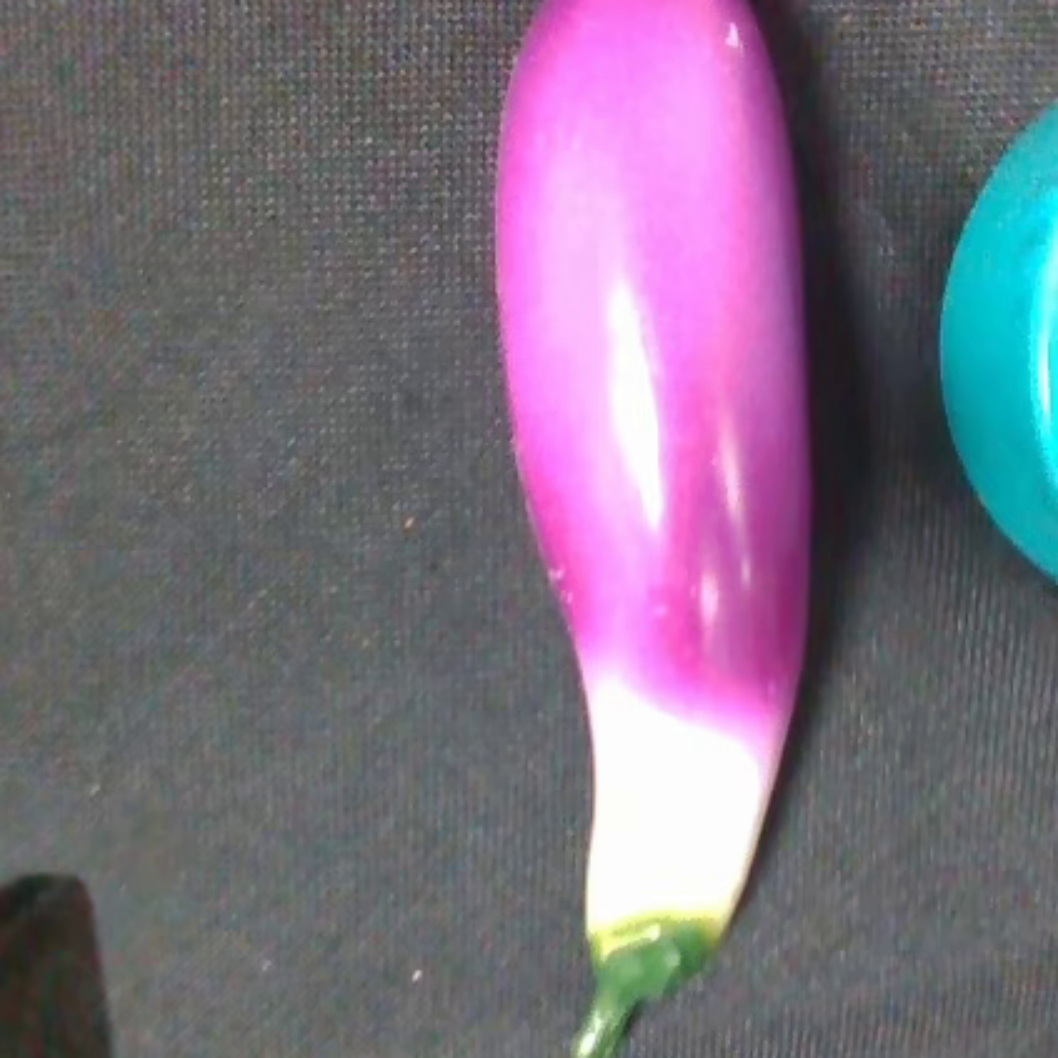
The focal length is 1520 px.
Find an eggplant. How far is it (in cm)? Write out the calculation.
Position in the image: (666, 468)
Edges: (536, 530), (809, 519)
Span in the image = sqrt((809 - 536)^2 + (530 - 519)^2) = 273 px
Physical span: about 4.6 cm
Distance from the camera = focal length * physical span / span in the image = 1520 * 4.6 / 273 = 25.6 cm
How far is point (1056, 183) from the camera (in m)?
0.230
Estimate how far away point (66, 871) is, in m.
0.293
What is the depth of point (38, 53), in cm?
26.5
